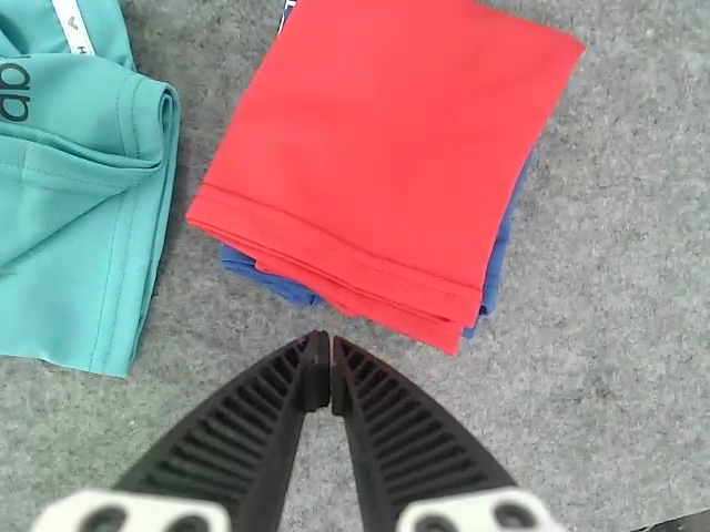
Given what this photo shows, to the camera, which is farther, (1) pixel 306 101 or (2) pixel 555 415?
(2) pixel 555 415

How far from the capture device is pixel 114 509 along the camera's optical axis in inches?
2.87

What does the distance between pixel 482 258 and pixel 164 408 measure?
0.18 m

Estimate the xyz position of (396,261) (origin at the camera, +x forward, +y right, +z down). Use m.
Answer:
(0.224, 0.020, -0.001)

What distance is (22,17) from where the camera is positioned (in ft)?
0.77

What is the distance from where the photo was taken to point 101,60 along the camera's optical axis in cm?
22.6

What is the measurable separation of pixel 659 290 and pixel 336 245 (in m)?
0.23

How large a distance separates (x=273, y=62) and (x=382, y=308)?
0.404 ft

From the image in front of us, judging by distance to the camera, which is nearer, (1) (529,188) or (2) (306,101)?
(2) (306,101)

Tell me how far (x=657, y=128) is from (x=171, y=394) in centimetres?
32.6

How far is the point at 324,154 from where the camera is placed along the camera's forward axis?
22.7 cm

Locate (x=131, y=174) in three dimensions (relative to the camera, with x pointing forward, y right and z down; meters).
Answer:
(0.237, -0.103, -0.041)

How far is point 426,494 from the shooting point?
8.1cm

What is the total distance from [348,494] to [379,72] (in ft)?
0.75

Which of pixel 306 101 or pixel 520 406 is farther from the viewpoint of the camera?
pixel 520 406

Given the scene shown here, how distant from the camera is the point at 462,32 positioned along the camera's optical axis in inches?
9.43

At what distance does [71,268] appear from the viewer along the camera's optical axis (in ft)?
0.81

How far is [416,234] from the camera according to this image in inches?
8.92

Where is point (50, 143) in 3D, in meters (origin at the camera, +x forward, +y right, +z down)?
(0.222, -0.132, -0.052)

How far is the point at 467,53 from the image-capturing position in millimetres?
238

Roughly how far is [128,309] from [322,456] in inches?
5.23
